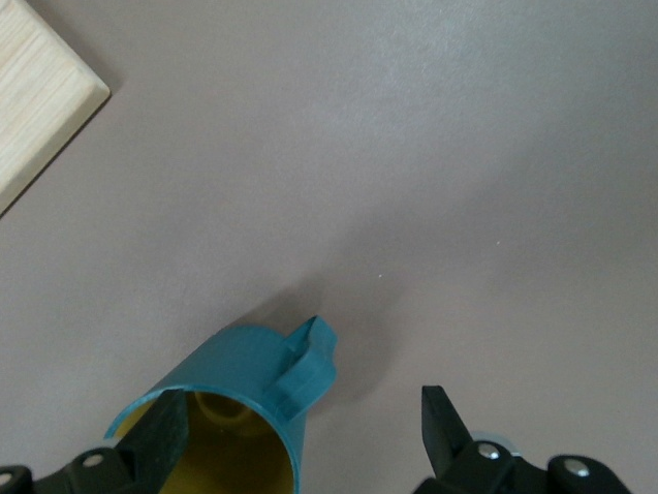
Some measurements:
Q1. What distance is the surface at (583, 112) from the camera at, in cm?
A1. 22.8cm

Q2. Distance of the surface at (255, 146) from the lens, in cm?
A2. 23.6cm

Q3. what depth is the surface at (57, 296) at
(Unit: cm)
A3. 24.4cm

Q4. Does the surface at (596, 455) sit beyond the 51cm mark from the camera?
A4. No

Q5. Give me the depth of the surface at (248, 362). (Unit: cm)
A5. 18.5cm

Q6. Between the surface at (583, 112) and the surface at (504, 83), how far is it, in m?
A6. 0.049m

